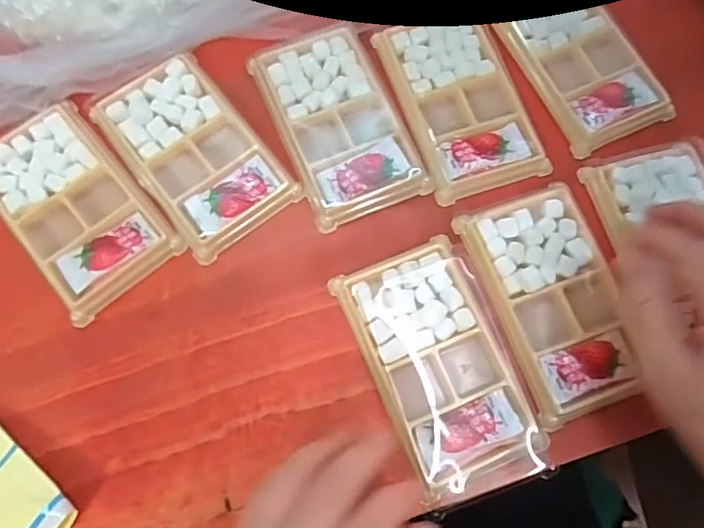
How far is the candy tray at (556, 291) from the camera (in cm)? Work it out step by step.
Edge pixels: (507, 201), (602, 407)
Actual size ~ 13.7 cm
Apparent size = sqrt((602 - 507)**2 + (407 - 201)**2) = 227 px
Focal length ~ 540 px
Distance from the camera = focal length * actual size / apparent size = 540 * 13.7 / 227 = 32.6 cm
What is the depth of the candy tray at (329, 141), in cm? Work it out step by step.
Edge pixels: (302, 38), (379, 210)
Actual size ~ 12.7 cm
Apparent size = sqrt((379 - 302)**2 + (210 - 38)**2) = 188 px
Distance from the camera = focal length * actual size / apparent size = 540 * 12.7 / 188 = 36.5 cm
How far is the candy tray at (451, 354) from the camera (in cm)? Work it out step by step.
Edge pixels: (389, 258), (496, 488)
Actual size ~ 14.9 cm
Apparent size = sqrt((496 - 389)**2 + (488 - 258)**2) = 254 px
Distance from the camera = focal length * actual size / apparent size = 540 * 14.9 / 254 = 31.7 cm
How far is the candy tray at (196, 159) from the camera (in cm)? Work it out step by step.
Edge pixels: (138, 77), (253, 229)
Actual size ~ 12.4 cm
Apparent size = sqrt((253 - 138)**2 + (229 - 77)**2) = 191 px
Distance from the camera = focal length * actual size / apparent size = 540 * 12.4 / 191 = 35.1 cm
